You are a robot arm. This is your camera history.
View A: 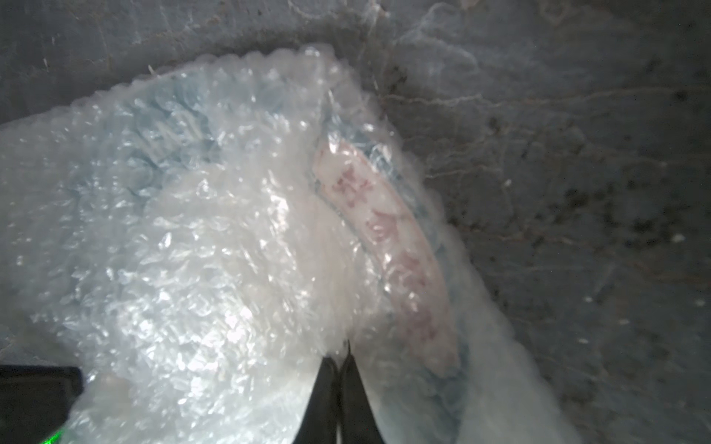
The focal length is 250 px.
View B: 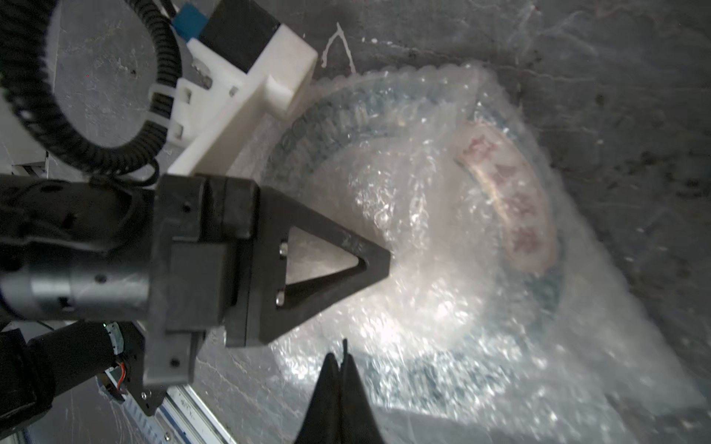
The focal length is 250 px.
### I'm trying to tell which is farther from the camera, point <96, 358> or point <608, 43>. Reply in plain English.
The more distant is point <96, 358>.

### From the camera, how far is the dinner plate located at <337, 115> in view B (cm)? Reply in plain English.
It's about 15 cm away.

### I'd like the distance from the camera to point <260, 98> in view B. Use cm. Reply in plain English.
11 cm.

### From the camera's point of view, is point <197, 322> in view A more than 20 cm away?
No

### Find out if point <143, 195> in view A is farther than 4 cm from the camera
Yes

